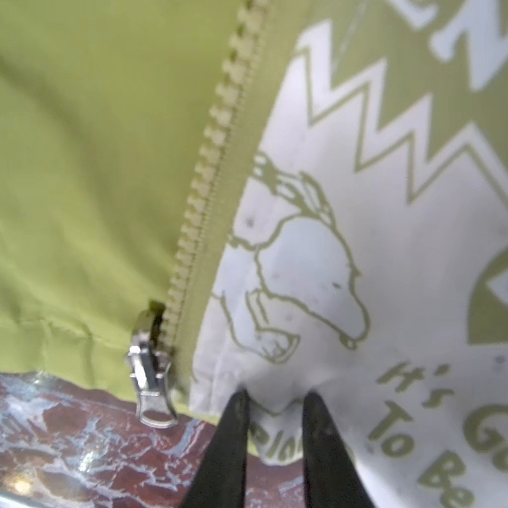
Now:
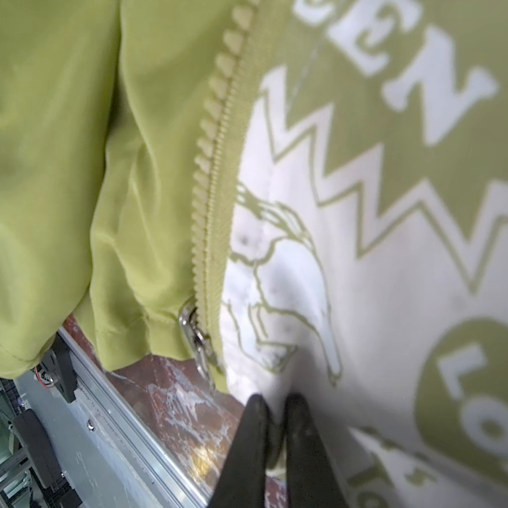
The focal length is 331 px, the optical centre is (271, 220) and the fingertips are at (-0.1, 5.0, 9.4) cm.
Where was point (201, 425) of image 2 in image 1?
[53, 434]
